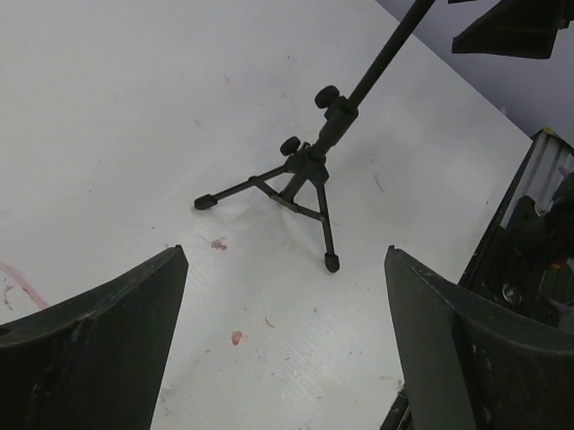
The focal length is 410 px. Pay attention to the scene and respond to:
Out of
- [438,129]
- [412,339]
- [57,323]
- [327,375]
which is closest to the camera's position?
[57,323]

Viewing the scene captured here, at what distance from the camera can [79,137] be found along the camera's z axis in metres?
0.417

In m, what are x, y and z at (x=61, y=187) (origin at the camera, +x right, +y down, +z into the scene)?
(-0.210, -0.026, 0.388)

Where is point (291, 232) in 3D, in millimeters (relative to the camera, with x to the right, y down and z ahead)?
(5, 19, 452)

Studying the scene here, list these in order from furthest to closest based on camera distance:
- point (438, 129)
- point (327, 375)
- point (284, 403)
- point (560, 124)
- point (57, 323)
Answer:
point (560, 124) > point (438, 129) > point (327, 375) > point (284, 403) > point (57, 323)

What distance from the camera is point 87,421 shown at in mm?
86

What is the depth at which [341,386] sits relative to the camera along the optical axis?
1.289ft

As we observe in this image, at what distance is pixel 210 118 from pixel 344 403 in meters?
0.339

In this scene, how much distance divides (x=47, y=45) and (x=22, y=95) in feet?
0.246

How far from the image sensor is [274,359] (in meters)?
0.384

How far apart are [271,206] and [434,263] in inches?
8.50

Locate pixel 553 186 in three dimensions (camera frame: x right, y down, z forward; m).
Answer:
(0.446, -0.047, 0.666)

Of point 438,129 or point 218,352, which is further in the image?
point 438,129

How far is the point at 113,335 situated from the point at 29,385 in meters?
0.029

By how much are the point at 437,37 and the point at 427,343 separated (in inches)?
30.47

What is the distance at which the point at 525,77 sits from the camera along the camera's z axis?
70.5 cm

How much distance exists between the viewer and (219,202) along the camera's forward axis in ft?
1.440

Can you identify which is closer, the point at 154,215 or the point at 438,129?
the point at 154,215

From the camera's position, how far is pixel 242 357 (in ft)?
1.228

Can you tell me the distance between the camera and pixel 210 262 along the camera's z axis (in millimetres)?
405

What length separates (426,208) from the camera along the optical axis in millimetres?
542

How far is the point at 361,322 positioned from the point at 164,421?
0.208 metres

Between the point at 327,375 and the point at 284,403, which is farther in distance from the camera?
the point at 327,375
